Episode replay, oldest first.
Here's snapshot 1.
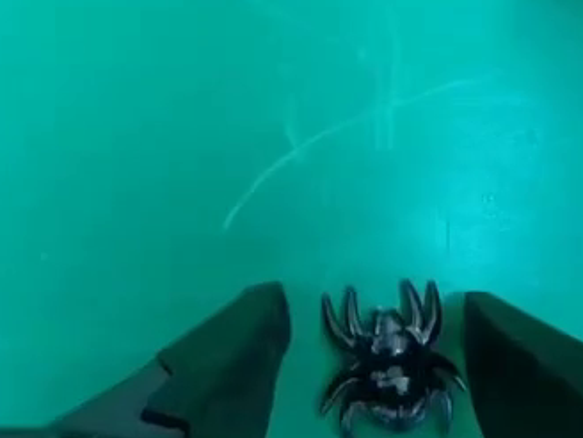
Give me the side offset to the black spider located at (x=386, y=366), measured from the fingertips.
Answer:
Right 0.1 centimeters.
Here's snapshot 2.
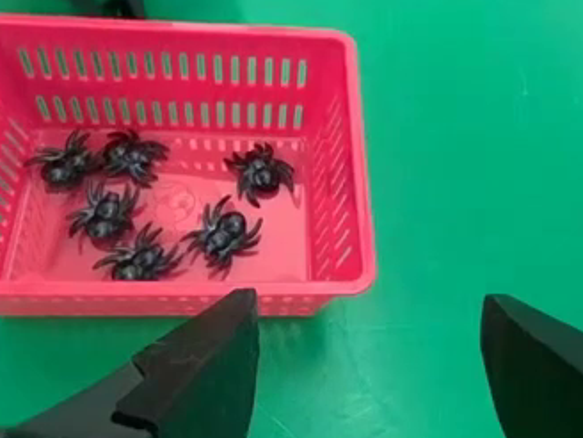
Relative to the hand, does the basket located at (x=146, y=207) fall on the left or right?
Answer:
Left.
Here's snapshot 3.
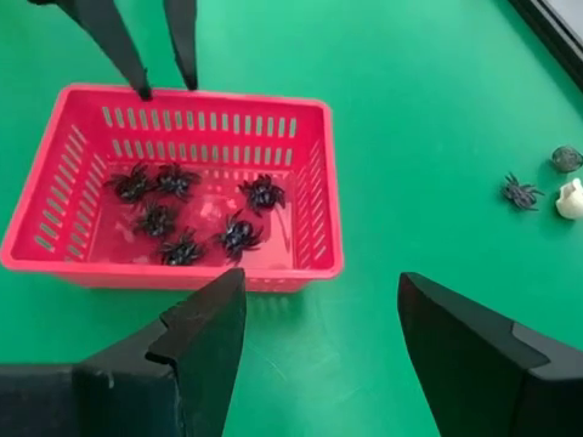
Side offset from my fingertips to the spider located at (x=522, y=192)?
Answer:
Right 16.6 centimeters.
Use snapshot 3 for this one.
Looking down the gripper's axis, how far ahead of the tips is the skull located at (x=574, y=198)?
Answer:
17.3 centimeters.
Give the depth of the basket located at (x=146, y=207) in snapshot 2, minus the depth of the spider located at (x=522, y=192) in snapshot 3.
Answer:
-4.6 centimeters.
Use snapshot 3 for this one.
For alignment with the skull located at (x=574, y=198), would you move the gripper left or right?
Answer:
Right.
